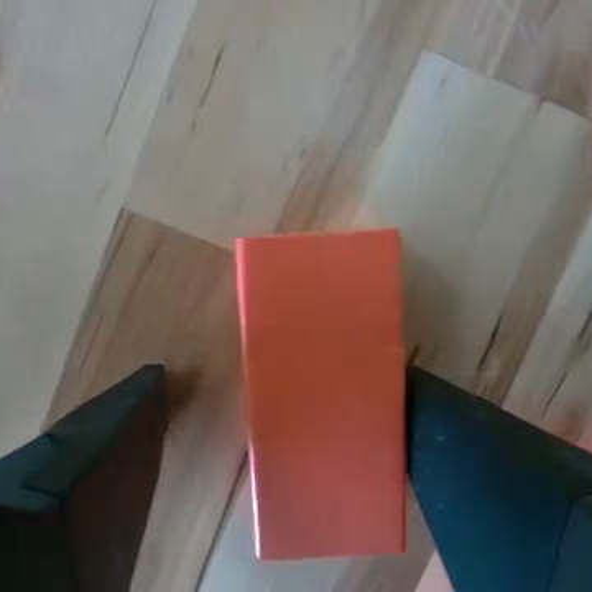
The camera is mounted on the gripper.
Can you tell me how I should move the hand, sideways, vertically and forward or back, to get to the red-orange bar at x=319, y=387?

right: 0.1 inches, up: 0.4 inches, back: 0.6 inches

